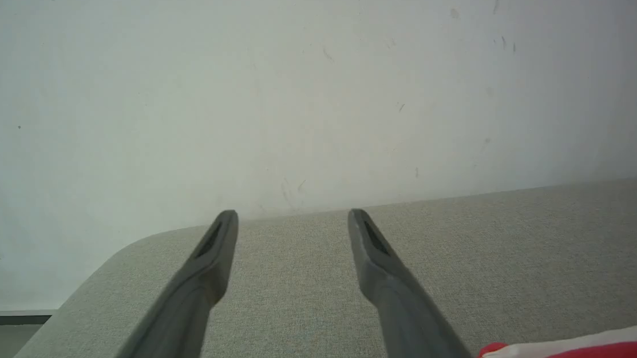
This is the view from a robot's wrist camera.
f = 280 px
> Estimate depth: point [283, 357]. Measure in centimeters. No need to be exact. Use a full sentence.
The range from the camera to point [283, 357] is 23 centimeters.
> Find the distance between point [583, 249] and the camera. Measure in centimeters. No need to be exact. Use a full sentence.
The camera is separated from point [583, 249] by 27 centimeters.
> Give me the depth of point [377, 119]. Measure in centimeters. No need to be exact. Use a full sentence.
The camera is separated from point [377, 119] by 51 centimeters.
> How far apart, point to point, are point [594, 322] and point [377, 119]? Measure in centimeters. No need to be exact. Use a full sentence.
The estimated distance from point [377, 119] to point [594, 322] is 39 centimeters.
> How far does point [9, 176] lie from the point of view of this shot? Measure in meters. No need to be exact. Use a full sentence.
In camera coordinates, point [9, 176] has a depth of 0.54 meters.
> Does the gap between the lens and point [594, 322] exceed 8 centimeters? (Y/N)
Y.
